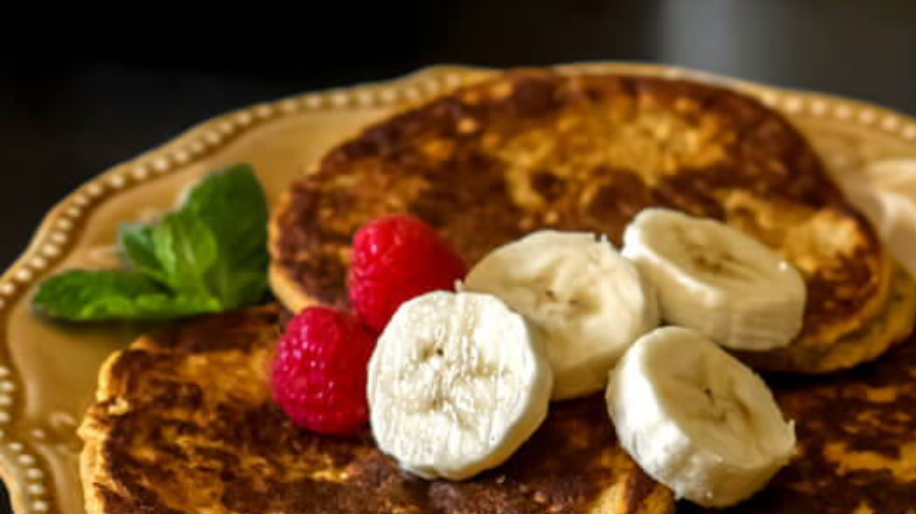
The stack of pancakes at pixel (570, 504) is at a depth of 477 millimetres.
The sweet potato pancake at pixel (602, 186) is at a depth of 552 millimetres.
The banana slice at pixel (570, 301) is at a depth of 501 millimetres.
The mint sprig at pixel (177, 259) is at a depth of 523 millimetres.
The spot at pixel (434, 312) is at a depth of 490 millimetres.
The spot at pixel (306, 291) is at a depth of 521 millimetres.
